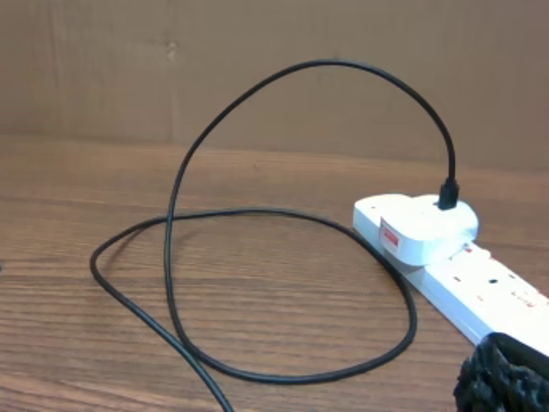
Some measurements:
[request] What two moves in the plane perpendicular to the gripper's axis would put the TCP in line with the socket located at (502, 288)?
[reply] Go 7.5 inches to the right and 6.1 inches down.
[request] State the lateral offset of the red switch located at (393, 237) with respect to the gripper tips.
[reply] Roughly 4.9 inches to the right.
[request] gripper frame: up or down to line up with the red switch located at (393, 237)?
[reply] It's down in the gripper's frame.
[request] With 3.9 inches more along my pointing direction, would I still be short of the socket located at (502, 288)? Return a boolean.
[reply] True
